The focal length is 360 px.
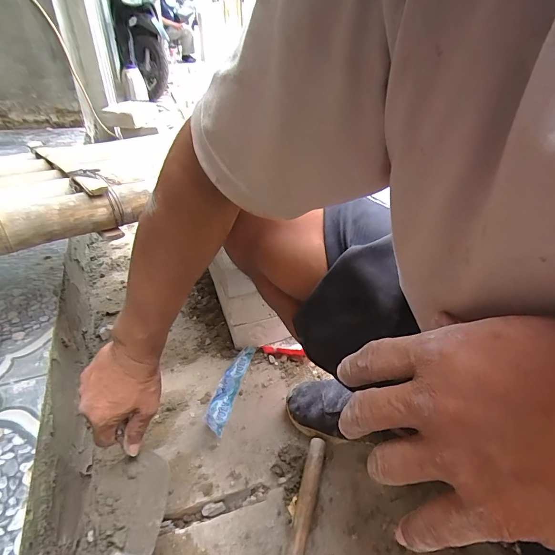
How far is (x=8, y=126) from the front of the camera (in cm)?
134.6

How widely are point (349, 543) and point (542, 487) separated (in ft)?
1.497

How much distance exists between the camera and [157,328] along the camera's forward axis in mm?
405

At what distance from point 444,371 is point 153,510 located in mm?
415

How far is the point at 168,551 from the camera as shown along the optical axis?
1.559 feet

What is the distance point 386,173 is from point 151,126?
1.755 meters

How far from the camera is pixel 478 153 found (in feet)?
0.556

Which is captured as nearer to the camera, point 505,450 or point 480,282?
point 505,450

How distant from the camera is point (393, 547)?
1.561ft

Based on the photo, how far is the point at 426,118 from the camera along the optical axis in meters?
0.173

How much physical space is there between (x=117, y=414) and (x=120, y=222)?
0.264 metres

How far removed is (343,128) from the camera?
0.726 ft

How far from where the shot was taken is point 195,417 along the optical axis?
0.631m

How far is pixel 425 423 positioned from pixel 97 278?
0.953 meters

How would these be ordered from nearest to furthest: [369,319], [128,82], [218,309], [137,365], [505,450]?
[505,450]
[369,319]
[137,365]
[218,309]
[128,82]

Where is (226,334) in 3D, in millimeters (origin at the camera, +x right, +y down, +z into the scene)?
(-109, 123, 770)

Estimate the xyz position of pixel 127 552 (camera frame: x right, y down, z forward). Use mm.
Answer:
(-168, 307, 398)

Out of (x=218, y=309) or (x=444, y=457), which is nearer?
(x=444, y=457)

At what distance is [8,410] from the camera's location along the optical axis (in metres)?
0.426

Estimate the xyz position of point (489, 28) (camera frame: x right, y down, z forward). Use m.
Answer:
(0.086, -0.100, 0.144)

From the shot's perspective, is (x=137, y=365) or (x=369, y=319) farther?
(x=137, y=365)

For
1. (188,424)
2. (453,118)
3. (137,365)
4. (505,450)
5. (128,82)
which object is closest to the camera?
(505,450)

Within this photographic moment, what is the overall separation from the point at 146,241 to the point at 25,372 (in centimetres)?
28.4
